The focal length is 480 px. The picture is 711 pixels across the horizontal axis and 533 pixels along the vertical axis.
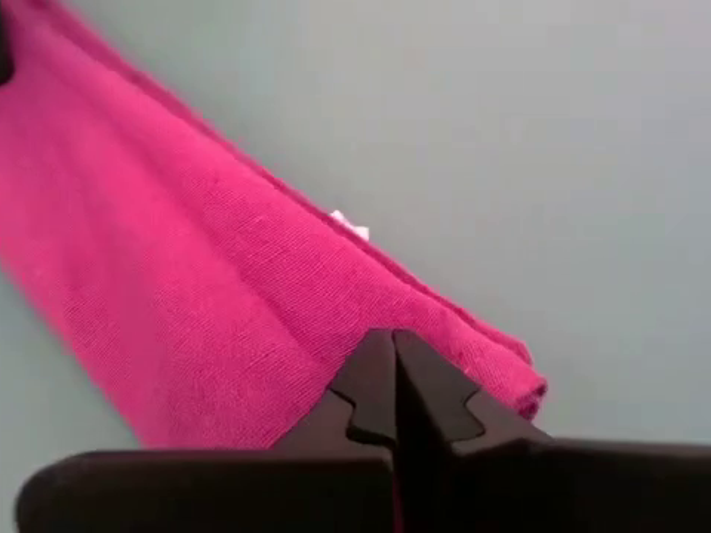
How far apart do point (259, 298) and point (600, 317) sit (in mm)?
108

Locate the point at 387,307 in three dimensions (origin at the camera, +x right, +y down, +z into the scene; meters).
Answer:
(0.009, 0.012, 0.137)

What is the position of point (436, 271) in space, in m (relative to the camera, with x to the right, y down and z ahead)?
(0.027, 0.002, 0.160)

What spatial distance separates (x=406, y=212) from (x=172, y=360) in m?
0.091

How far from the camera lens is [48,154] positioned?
0.527ft

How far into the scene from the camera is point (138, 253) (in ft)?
0.486

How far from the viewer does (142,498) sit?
33mm

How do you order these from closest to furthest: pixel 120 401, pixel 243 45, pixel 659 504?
pixel 659 504, pixel 120 401, pixel 243 45

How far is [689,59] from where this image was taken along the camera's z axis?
209mm

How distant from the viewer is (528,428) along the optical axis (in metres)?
0.063

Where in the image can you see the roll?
(356,326)

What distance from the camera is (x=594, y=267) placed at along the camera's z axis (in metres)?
0.163

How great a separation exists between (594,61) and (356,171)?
117 mm

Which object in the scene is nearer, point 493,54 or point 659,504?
point 659,504

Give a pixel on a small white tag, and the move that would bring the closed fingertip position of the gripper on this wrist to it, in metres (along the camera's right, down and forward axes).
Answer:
(348, 224), offset (-0.008, -0.034, 0.056)

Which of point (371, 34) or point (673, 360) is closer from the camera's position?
point (673, 360)

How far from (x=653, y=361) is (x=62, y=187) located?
19.9cm

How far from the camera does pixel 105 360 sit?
14.1cm

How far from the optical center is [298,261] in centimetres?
14.5
